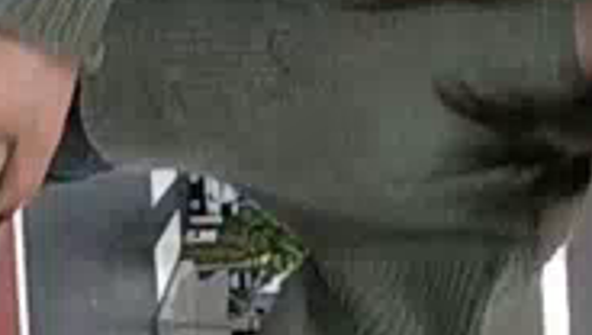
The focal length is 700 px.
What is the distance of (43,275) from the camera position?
11.151 feet

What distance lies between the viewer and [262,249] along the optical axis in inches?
363.46

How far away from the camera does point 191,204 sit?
964.6cm

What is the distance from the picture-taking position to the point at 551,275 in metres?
4.283

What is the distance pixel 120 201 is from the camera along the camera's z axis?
17.534ft

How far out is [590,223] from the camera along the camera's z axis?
150.33 inches
